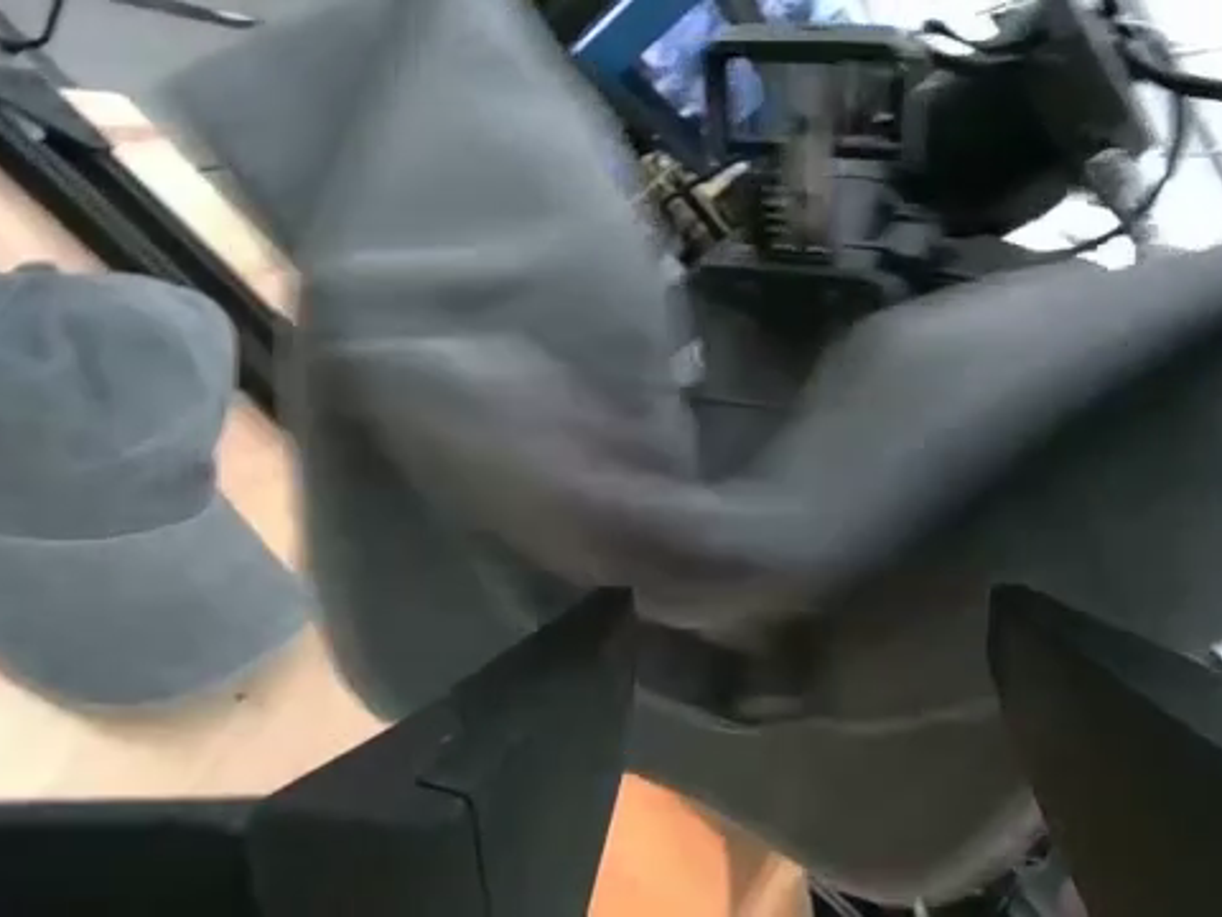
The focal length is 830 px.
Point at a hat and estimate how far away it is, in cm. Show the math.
Location: (90, 561)
Endpoints: (104, 276), (104, 704)
Size in pixels = 704 - 276 = 428 px
True size: about 18.4 cm
Depth = focal length * true size / size in pixels = 830 * 18.4 / 428 = 35.7 cm
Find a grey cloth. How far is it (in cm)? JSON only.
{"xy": [1108, 436], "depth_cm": 11.4}
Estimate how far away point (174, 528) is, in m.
0.368
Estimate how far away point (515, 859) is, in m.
0.065
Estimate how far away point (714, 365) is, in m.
0.223
